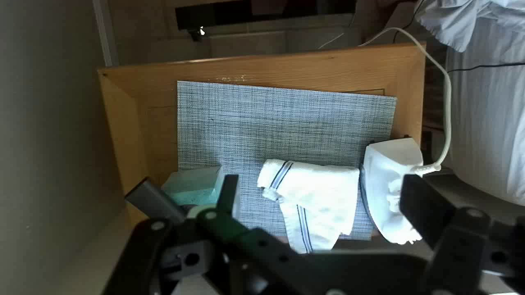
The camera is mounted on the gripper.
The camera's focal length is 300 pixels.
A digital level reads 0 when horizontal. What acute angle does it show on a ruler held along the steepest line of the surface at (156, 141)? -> 0 degrees
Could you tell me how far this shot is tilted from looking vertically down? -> 15 degrees
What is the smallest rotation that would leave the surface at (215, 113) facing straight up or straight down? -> 1 degree
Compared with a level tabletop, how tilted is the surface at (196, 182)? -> 90 degrees
